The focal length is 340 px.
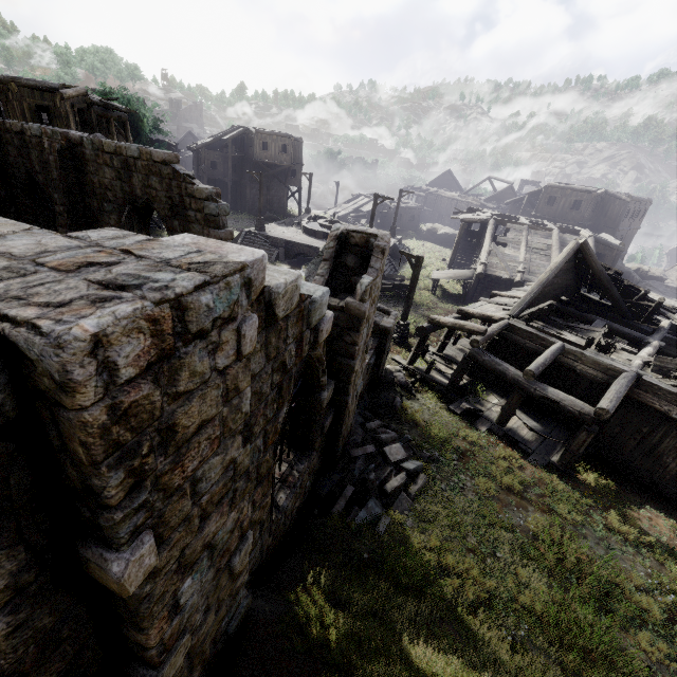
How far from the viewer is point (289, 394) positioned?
4.79m

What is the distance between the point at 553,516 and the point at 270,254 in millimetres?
25638

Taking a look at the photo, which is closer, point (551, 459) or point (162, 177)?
point (551, 459)

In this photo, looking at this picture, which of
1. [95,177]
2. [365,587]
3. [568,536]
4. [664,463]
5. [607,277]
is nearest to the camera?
[365,587]

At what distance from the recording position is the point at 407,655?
4332 mm

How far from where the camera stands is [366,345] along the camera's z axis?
26.4 feet

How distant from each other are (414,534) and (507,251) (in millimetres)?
23128

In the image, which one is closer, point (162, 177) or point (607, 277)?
point (162, 177)

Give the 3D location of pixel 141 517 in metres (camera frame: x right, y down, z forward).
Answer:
(-1.14, 1.03, 1.95)

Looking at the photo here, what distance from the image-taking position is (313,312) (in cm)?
461

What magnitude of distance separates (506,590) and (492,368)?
738cm

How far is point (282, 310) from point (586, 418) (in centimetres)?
1132

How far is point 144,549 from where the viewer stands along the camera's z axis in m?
1.99

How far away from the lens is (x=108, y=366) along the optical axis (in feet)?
4.79

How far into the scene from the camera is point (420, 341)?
15.3 metres

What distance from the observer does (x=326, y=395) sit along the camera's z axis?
6648 millimetres

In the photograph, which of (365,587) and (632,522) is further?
(632,522)

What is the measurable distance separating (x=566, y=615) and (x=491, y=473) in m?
3.83

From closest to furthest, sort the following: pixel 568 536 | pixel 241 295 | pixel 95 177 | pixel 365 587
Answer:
1. pixel 241 295
2. pixel 365 587
3. pixel 568 536
4. pixel 95 177

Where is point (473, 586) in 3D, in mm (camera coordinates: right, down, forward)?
(2833, 5210, 7109)

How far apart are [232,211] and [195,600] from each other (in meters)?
47.0

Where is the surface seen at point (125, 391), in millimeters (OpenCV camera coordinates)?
(-999, 250, 1587)

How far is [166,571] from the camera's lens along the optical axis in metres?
2.38
